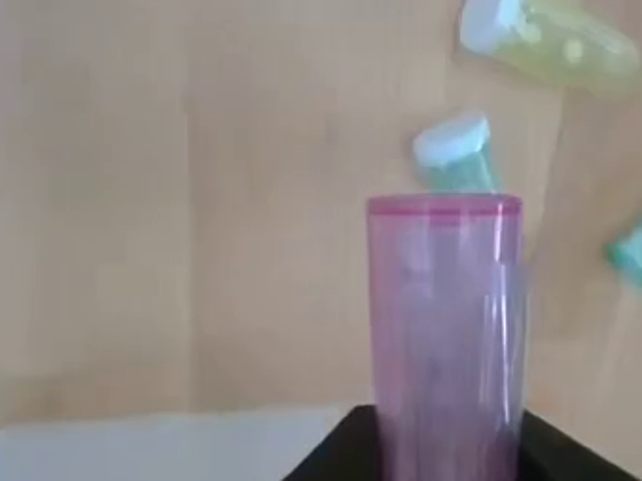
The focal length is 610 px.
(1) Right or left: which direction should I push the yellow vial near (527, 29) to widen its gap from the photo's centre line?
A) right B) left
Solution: A)
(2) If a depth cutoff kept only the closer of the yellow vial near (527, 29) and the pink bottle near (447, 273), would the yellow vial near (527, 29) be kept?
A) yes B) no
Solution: B)
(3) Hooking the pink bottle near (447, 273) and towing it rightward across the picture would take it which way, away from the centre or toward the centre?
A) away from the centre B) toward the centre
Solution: A)
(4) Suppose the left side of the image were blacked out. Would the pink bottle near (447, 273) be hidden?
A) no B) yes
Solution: A)
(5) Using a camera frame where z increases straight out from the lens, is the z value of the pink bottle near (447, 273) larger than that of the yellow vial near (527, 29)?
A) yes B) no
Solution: B)
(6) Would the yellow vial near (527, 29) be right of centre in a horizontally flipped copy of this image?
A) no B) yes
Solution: A)
